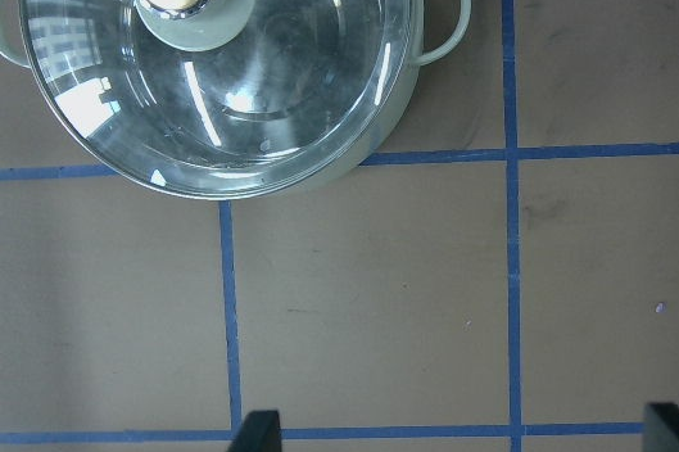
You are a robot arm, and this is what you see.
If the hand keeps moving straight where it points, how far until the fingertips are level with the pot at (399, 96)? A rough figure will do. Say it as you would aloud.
two hundred thirty-nine millimetres

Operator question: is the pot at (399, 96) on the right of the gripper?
no

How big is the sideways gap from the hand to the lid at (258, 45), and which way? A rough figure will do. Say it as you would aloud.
left one hundred nineteen millimetres

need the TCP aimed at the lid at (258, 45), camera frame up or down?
up

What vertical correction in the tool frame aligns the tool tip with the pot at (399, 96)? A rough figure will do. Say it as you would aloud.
up one hundred four millimetres

